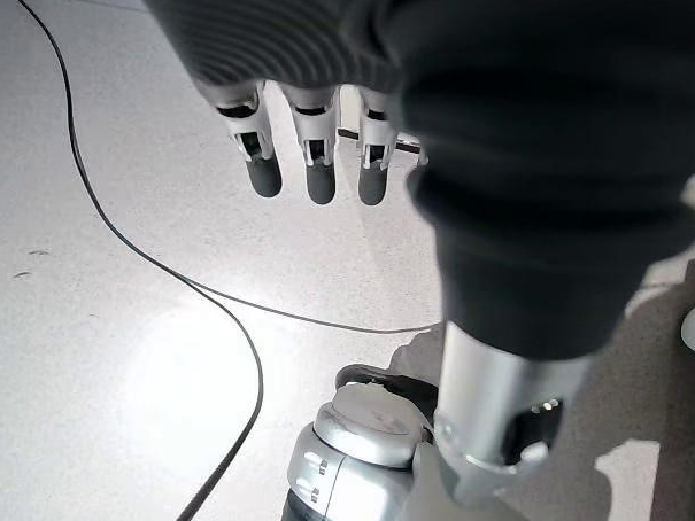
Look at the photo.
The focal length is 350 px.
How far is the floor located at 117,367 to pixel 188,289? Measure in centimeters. The distance is about 19.2 cm.
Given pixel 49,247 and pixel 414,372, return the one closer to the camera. Pixel 414,372 is closer.
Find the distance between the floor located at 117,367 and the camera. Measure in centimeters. The camera is 63.2 cm from the floor located at 117,367.
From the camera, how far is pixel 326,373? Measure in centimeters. Roughly 60.3 cm.
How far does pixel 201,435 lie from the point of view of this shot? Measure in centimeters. The camera is 58.8 cm from pixel 201,435.
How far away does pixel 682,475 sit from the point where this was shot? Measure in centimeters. 54.0 cm from the camera.
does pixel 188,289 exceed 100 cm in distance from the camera no
